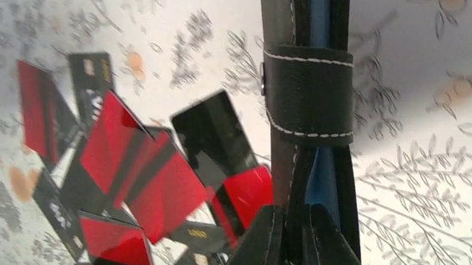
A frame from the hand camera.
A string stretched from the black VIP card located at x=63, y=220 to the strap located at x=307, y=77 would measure 360 mm.
